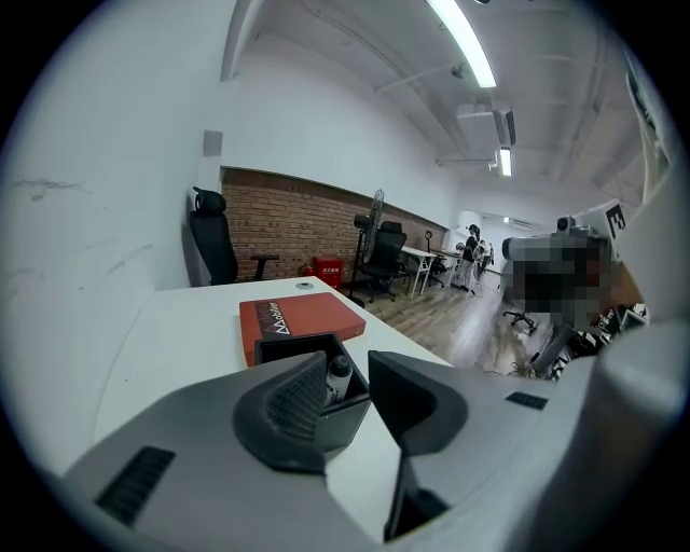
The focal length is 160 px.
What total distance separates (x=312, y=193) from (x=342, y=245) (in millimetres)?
801

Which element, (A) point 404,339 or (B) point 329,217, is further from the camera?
(B) point 329,217

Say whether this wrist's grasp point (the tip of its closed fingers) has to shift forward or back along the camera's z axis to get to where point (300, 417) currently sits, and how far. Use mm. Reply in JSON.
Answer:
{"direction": "back", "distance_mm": 49}

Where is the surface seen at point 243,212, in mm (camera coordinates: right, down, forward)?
(-995, -601, 1380)

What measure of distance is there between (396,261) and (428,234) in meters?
1.68

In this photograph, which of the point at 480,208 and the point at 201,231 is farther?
the point at 480,208

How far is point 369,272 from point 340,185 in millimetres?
1144

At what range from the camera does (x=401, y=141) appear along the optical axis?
209.2cm

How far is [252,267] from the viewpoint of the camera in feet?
5.28

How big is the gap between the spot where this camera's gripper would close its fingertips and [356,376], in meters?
0.03

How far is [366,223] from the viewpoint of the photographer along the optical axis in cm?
167.9

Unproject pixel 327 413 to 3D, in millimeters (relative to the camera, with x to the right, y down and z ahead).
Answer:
(-12, 94, 89)

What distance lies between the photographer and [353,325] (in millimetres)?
332

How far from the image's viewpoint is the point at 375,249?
2.47 metres

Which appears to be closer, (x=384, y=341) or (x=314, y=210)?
(x=384, y=341)

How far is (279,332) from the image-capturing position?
27.2 centimetres

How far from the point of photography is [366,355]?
0.979 feet

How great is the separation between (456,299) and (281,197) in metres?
3.27

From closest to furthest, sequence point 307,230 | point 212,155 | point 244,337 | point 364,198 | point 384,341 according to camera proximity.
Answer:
point 244,337
point 384,341
point 212,155
point 307,230
point 364,198

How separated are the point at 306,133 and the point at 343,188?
733 mm

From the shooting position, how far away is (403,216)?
291.1cm

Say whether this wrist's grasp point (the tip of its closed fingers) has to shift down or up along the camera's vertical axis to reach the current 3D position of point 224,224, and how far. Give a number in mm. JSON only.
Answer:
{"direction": "up", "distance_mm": 425}

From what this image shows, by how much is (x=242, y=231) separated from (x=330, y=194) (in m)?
1.10

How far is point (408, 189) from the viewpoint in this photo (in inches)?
99.18

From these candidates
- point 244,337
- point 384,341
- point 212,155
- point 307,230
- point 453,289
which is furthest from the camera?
point 453,289

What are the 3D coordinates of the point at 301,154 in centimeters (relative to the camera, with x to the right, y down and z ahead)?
(-44.1, -120.4, 138.8)

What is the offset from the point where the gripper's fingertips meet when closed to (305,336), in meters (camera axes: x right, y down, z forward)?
(-0.049, 0.011, 0.049)
